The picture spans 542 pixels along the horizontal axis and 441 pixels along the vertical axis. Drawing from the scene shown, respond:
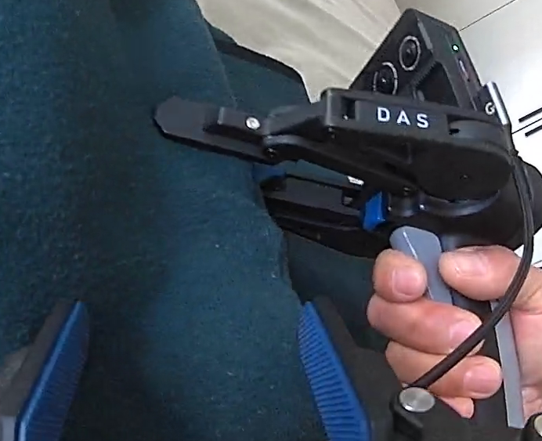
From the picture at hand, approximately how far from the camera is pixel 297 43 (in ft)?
1.44

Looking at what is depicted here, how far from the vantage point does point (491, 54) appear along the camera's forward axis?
1.65 meters

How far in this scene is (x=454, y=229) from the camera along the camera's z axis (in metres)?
0.18

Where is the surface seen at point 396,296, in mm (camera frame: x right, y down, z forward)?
(48, 29, 176)

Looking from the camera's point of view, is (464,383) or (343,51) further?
(343,51)

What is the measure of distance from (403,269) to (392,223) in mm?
20

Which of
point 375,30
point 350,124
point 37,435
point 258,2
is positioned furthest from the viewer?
point 375,30

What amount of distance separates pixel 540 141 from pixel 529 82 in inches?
8.66

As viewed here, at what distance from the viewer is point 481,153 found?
0.497 feet

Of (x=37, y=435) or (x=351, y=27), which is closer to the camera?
(x=37, y=435)

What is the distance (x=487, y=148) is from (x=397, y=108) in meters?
0.03

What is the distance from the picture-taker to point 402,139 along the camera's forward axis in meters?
0.15

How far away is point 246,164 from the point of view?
184 mm

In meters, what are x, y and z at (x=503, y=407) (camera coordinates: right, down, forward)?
(0.093, 0.074, 0.163)

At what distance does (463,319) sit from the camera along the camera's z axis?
0.17m

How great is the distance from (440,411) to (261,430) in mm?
86

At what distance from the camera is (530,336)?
178mm
